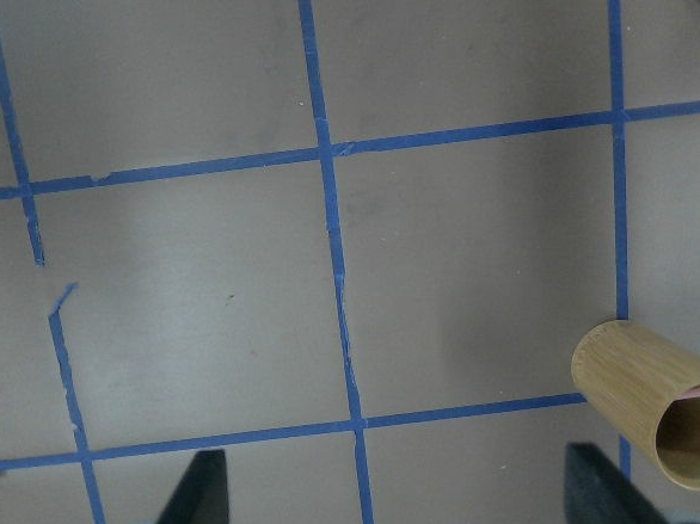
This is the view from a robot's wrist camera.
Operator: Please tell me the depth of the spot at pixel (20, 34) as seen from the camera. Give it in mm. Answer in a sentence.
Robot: Measured from the camera, the spot at pixel (20, 34) is 428 mm away.
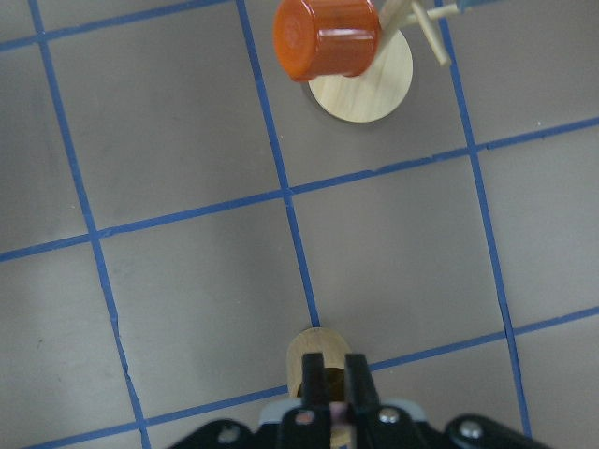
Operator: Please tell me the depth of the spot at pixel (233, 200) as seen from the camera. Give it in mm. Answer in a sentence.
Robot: Measured from the camera, the spot at pixel (233, 200) is 532 mm away.
